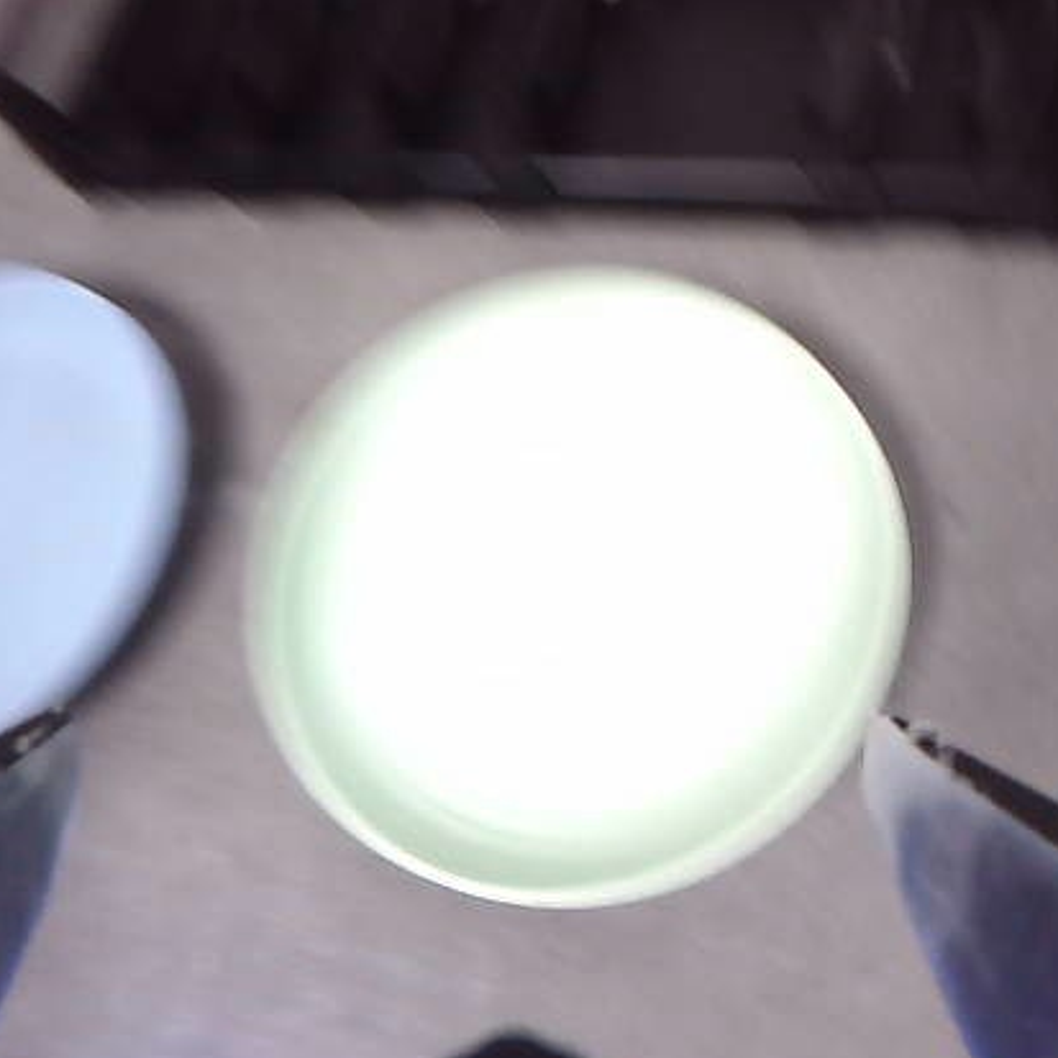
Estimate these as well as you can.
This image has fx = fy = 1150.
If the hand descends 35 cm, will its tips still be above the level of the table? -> No
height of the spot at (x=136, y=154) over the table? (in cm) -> 2.2 cm
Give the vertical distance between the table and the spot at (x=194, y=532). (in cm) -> 0.0 cm
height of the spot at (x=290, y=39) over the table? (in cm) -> 2.8 cm
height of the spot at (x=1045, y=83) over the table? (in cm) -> 2.7 cm
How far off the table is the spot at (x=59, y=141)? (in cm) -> 3.3 cm
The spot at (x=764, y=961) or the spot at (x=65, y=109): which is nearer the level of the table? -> The spot at (x=764, y=961)
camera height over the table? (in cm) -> 35.1 cm
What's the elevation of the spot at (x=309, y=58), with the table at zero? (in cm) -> 1.7 cm
